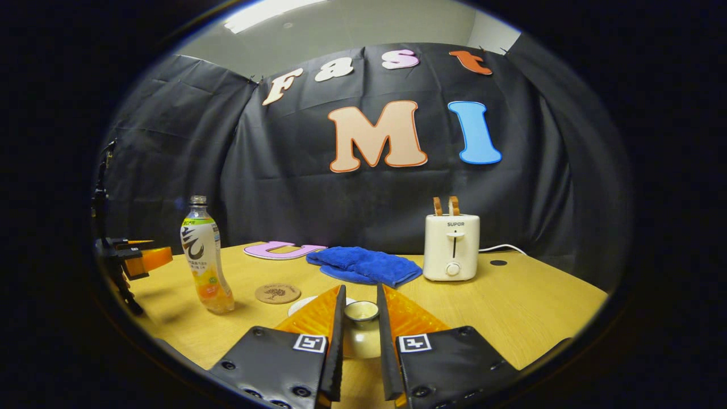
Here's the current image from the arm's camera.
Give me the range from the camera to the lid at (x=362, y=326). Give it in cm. roughly 9.9 centimeters
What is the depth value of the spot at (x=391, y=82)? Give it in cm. roughly 63.3 centimeters
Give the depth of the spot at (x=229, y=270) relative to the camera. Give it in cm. roughly 39.6 centimeters
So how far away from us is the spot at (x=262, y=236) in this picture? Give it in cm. roughly 87.9 centimeters
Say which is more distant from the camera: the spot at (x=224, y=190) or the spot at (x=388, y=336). the spot at (x=224, y=190)
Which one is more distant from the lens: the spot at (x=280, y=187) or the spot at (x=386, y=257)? the spot at (x=280, y=187)
